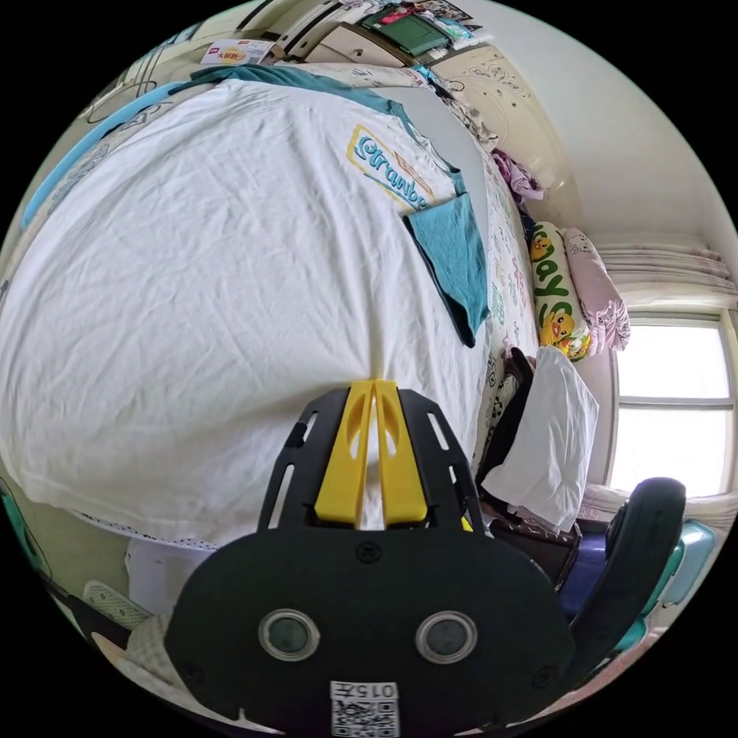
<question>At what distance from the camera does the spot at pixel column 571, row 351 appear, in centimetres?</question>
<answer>100 centimetres</answer>
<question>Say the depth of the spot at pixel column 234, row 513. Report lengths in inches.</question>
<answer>4 inches</answer>
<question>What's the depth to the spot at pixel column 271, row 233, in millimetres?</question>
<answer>134 millimetres</answer>
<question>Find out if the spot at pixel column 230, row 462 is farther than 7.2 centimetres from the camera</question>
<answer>yep</answer>
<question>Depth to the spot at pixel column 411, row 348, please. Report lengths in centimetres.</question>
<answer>23 centimetres</answer>
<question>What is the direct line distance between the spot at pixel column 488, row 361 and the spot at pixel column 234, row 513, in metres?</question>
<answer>0.48 metres</answer>
